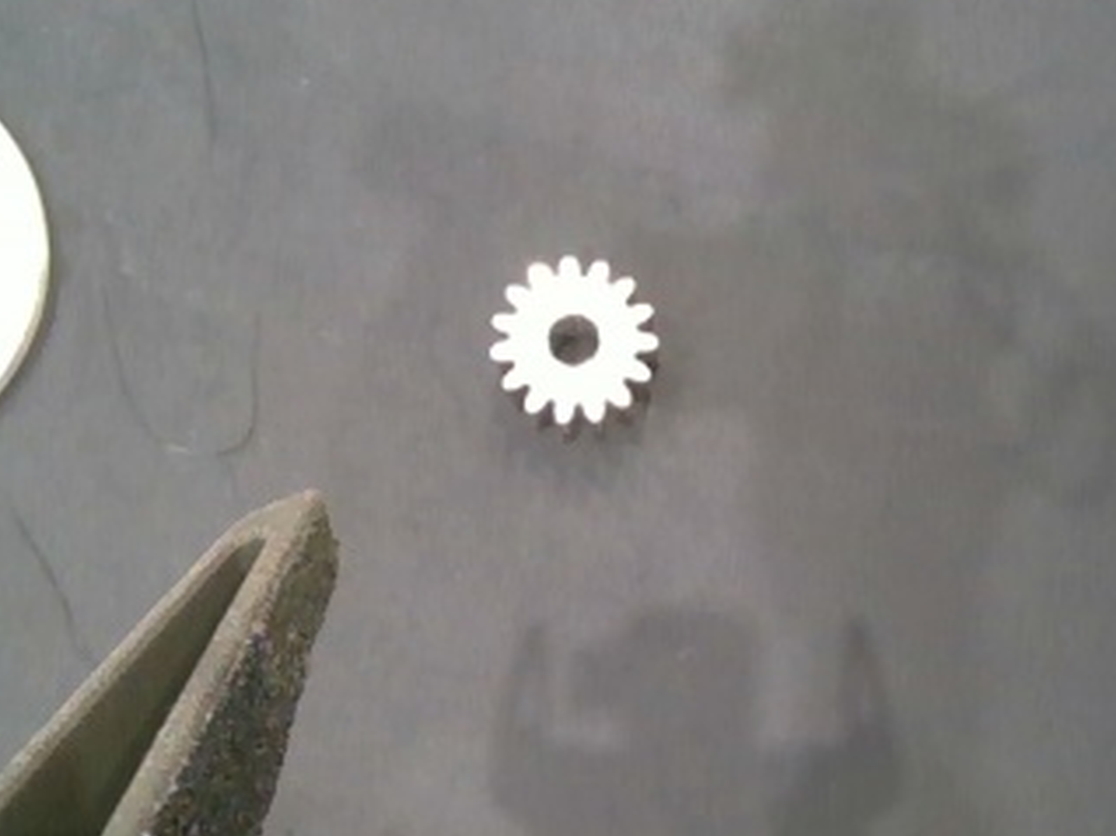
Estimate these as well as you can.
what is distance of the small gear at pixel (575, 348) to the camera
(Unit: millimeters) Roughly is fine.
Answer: around 359 millimeters
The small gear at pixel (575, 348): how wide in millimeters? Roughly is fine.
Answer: around 49 millimeters
